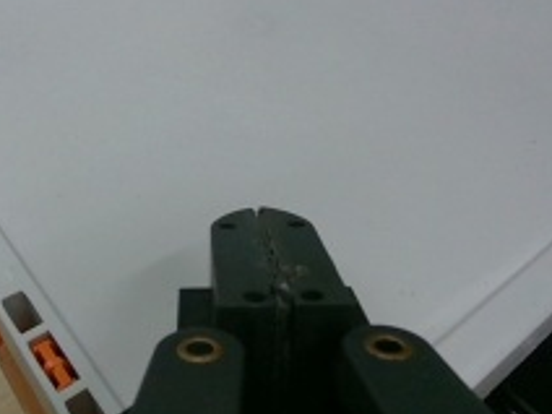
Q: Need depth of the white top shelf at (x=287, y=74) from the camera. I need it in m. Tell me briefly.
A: Somewhere near 0.182m.
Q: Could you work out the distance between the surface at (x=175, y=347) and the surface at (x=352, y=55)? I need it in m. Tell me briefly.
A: They're about 0.144m apart.
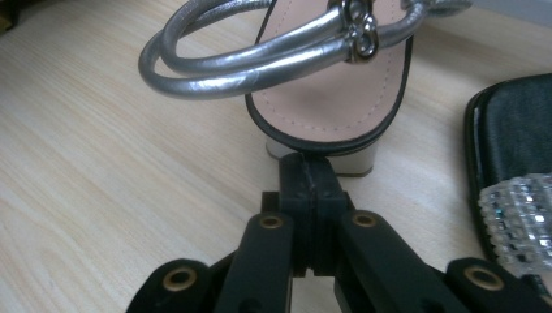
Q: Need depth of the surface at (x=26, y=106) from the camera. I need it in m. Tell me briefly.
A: Somewhere near 0.179m.
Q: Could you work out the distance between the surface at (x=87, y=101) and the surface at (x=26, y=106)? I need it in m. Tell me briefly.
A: They're about 0.045m apart.
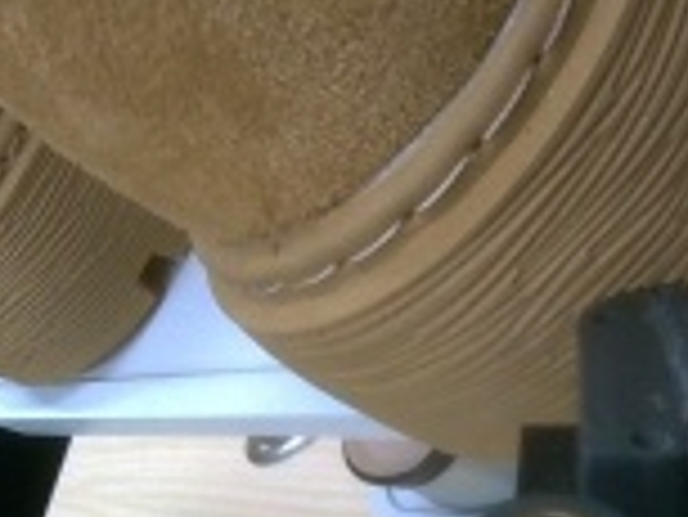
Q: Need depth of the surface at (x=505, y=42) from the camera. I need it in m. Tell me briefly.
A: Somewhere near 0.115m.
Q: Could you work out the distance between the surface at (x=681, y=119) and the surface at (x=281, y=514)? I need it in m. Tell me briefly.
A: They're about 0.378m apart.
